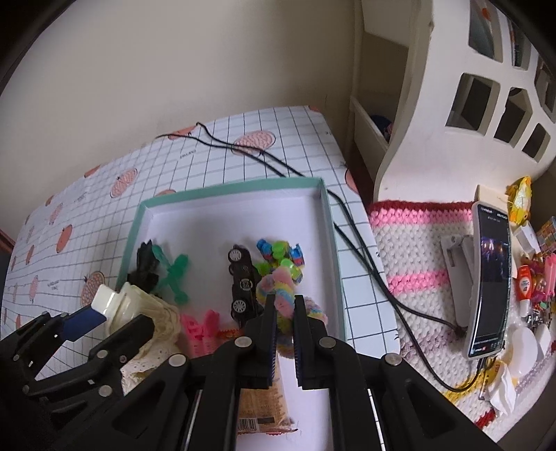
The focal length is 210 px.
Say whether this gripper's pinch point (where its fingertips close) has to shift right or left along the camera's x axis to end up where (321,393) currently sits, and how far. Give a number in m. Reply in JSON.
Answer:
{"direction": "right", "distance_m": 0.033}

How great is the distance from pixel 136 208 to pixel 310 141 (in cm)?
28.8

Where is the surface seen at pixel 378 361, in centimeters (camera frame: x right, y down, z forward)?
(3.8, 4.6, 6.8)

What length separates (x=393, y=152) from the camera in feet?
0.552

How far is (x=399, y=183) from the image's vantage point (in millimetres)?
206

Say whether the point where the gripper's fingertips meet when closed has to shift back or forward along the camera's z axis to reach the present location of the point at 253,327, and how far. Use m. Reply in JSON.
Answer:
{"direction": "back", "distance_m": 0.037}

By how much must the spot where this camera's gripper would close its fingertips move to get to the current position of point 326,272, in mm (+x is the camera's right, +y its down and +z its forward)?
(40, -11, 67)

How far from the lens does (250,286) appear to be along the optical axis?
16.8 cm

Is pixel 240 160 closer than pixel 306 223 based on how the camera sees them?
No

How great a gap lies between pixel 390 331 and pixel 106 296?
0.799 feet

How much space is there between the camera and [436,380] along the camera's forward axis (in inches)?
5.53

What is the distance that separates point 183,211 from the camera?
24.8 cm

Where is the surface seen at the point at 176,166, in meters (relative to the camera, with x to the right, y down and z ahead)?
(-0.173, -0.128, 0.304)

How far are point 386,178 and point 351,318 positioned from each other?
0.149 m

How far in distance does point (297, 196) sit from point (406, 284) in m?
0.154

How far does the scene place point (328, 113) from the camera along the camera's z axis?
16.01 inches

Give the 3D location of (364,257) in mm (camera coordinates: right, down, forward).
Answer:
(81, 13, 199)

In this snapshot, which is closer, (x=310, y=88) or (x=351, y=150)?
(x=310, y=88)

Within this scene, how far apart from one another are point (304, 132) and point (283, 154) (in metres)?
0.066

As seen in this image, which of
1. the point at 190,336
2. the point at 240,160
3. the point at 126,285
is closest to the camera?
the point at 126,285

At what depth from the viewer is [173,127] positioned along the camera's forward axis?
0.391 meters

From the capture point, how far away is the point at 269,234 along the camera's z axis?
22.2 centimetres

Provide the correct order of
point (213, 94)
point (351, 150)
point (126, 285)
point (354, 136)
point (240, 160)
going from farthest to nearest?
point (351, 150)
point (354, 136)
point (213, 94)
point (240, 160)
point (126, 285)

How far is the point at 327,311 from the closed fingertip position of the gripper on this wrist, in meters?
0.068

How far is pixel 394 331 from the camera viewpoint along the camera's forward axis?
0.168 meters

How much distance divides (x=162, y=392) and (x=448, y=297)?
0.262 meters

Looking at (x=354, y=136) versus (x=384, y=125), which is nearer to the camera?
(x=384, y=125)
